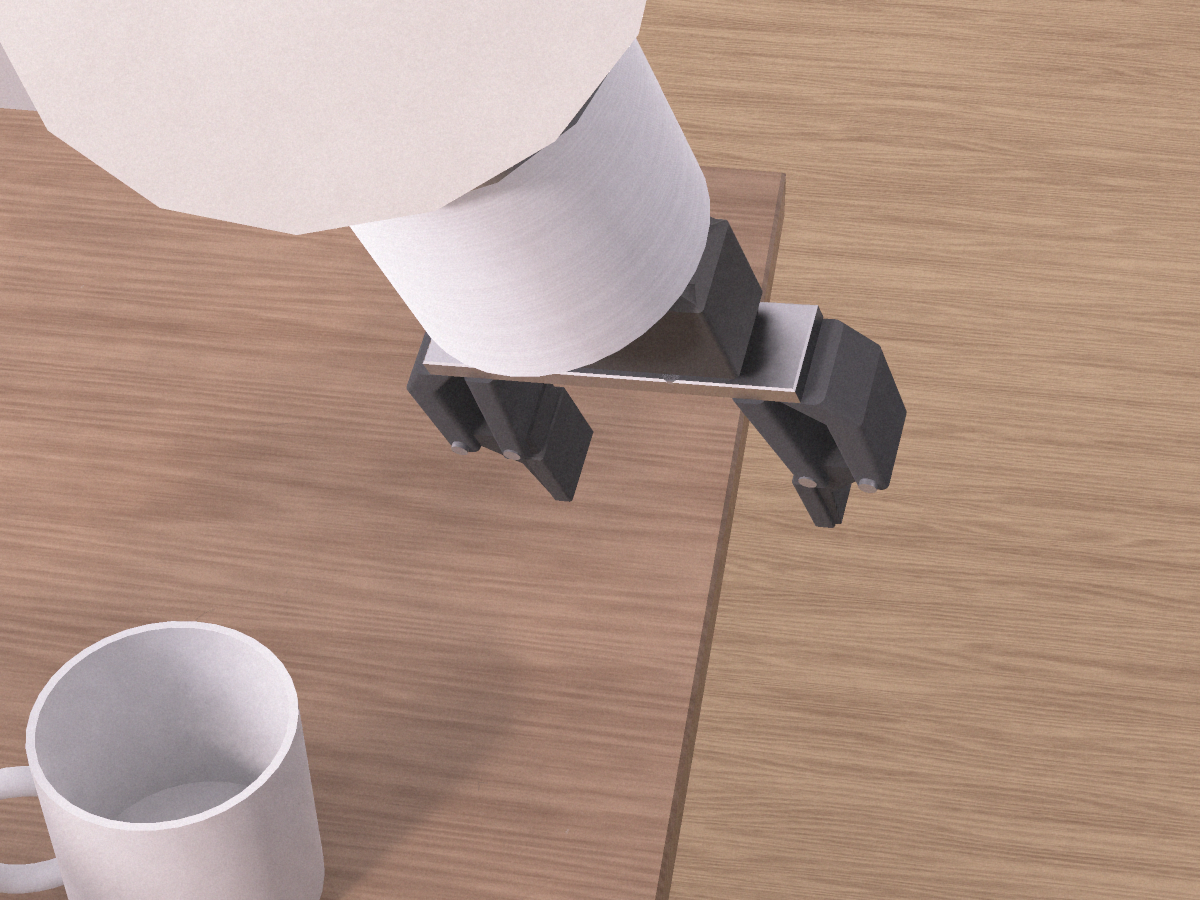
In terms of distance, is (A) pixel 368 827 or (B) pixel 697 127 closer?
(A) pixel 368 827

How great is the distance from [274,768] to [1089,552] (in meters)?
1.49

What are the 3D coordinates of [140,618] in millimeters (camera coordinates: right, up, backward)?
(-181, -66, -926)

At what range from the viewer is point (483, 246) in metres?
0.46

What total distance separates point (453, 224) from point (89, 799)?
439mm

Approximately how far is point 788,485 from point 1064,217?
1.673 ft

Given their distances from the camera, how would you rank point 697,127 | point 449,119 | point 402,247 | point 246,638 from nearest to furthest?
1. point 449,119
2. point 402,247
3. point 246,638
4. point 697,127

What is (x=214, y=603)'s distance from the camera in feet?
3.06

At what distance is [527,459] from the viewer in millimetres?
600

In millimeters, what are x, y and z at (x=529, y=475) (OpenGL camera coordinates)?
(-29, -11, -981)

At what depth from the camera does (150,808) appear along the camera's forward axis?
853mm

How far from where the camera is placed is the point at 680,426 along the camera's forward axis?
3.283 feet

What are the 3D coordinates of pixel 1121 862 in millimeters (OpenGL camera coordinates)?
(420, -332, -1897)

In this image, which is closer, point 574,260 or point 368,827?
point 574,260

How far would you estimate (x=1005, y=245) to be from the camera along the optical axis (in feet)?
8.10

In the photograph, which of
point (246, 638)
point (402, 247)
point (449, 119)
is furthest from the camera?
point (246, 638)

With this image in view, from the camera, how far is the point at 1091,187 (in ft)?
8.33

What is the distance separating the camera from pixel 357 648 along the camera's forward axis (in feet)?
3.00

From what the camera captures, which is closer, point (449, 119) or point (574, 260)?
point (449, 119)

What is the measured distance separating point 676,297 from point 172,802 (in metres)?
0.43

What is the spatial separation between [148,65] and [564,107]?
2.73 inches

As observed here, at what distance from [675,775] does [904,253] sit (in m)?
1.66

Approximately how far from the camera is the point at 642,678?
89.9 centimetres
